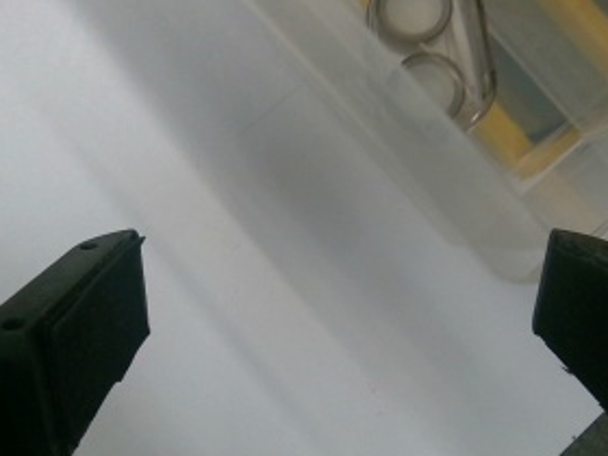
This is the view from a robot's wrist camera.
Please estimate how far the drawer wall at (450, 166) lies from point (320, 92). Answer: roughly 9.5 cm
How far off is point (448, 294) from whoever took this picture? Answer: About 29.4 cm from the camera.
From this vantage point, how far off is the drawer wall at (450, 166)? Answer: Approximately 30.0 cm.
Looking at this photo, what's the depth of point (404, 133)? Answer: Roughly 30.1 cm from the viewpoint.
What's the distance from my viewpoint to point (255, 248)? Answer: Approximately 29.0 cm.
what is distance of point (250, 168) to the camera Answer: Point (250, 168) sits about 29.4 cm away.
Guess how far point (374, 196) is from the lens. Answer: It's 29.6 cm away.
